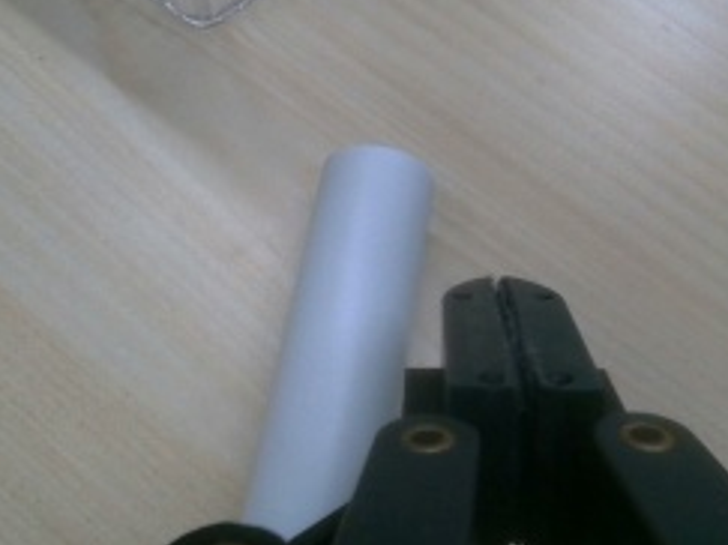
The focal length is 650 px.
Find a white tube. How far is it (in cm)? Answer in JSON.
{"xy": [343, 360], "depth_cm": 13.9}
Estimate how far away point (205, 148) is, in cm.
15.9
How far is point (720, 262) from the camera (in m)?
0.170
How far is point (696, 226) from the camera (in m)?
0.172
